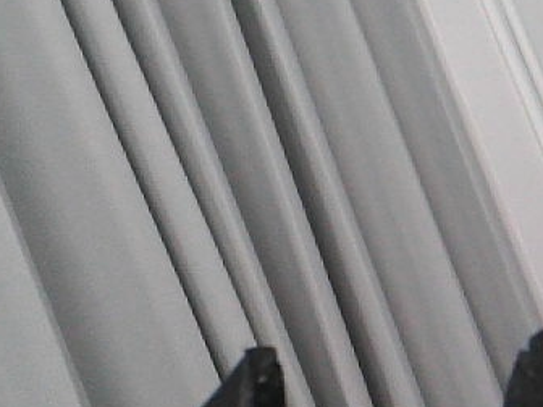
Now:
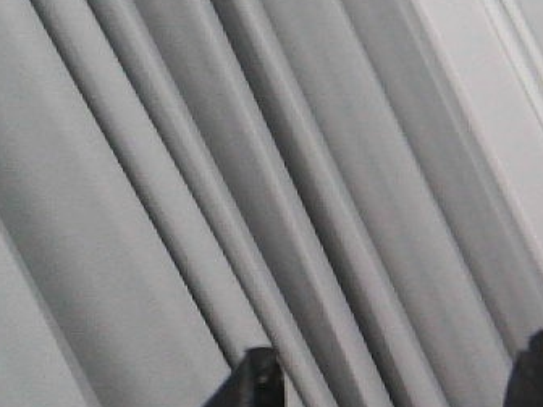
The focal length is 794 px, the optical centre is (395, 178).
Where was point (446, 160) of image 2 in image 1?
[469, 234]
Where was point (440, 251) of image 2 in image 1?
[456, 326]
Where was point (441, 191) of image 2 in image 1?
[462, 265]
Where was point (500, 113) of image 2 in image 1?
[524, 191]
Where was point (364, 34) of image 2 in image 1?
[397, 105]
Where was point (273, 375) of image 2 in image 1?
on the gripper
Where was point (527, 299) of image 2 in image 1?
hidden
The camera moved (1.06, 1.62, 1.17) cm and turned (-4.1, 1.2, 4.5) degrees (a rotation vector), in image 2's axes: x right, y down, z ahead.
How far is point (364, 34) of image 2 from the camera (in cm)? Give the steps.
Match in image 1: (397, 105)
Lens distortion: small
Corrected for the turn = (397, 105) rotated by (4.1, -1.2, -4.5) degrees = (372, 48)
Disparity in y = 48 − 34 = 14 px
Pixels from centre = 48 − 178 = -130 px
Depth = (focal length × move down − pixels from centre × move ahead) / disparity = (794 × 1.62 − (-130) × 1.17) / 14 = (1286.28 − (-152.1)) / 14 = 1438.38 / 14 = 102.7 cm
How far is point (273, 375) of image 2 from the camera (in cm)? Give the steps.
Match in image 1: it moves with the camera, so can't triangulate
Depth ≈ 10.2 cm
